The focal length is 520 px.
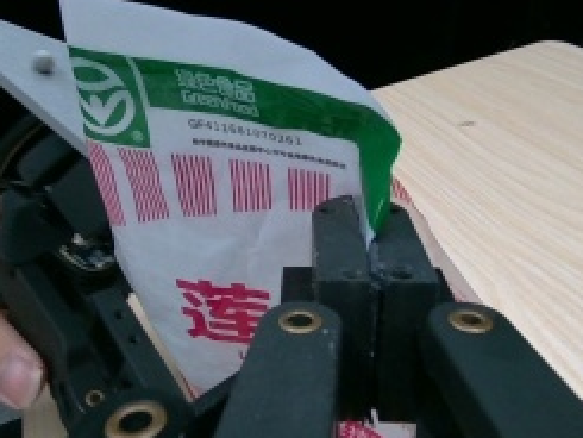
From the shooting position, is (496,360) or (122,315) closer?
(496,360)

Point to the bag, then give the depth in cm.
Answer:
[217, 177], 10.9 cm

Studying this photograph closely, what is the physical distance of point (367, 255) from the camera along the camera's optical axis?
0.085 m

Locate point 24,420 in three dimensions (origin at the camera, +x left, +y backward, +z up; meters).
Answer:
(0.137, -0.273, -0.104)

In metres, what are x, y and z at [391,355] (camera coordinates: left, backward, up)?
(-0.015, -0.080, -0.021)

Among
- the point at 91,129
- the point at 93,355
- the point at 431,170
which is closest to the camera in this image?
the point at 91,129

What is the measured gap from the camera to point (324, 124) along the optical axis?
0.094m

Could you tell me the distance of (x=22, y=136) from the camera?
0.662ft

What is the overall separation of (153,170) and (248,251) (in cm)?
2.9

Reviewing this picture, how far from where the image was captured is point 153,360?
0.581 feet

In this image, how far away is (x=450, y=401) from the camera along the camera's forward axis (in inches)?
2.52

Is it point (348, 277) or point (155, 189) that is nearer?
point (348, 277)

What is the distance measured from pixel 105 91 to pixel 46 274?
0.099m

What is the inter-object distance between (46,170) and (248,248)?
3.63 inches

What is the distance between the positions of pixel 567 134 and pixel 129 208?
16.36 inches

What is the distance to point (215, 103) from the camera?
0.095 metres

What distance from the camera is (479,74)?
534 millimetres

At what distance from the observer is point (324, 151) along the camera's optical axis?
9.8 centimetres
